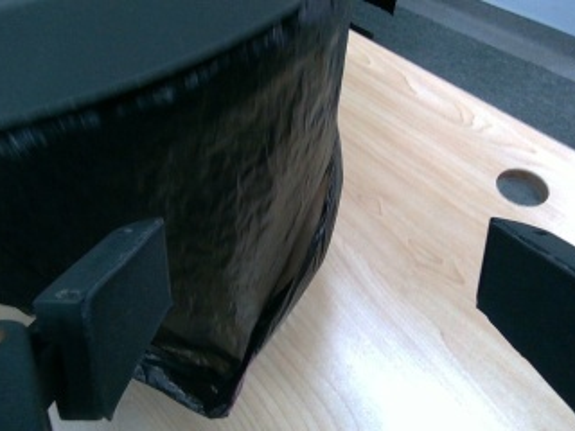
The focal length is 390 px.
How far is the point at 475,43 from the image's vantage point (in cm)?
158.9

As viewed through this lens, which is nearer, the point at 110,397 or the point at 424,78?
the point at 110,397

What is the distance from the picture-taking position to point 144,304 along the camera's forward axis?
79 millimetres

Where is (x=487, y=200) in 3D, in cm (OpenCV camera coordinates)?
(20.4, -1.5, 39.4)

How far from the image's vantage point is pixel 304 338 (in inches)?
12.90

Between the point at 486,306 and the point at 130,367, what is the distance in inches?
3.11

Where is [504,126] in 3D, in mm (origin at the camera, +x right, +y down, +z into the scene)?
(252, -104, 452)

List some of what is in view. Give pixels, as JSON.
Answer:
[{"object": "bag-covered wall", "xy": [133, 133]}]

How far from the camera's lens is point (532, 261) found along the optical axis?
0.08m

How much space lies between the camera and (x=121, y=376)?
70mm

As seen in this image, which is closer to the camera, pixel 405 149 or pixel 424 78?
pixel 405 149

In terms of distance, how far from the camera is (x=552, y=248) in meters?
0.08

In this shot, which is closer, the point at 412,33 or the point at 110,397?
the point at 110,397

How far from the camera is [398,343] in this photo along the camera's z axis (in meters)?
0.32

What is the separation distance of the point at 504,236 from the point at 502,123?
1.439ft

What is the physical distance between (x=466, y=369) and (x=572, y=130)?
4.346 feet

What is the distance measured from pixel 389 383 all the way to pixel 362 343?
3.6 cm

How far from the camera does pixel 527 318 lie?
7.8cm
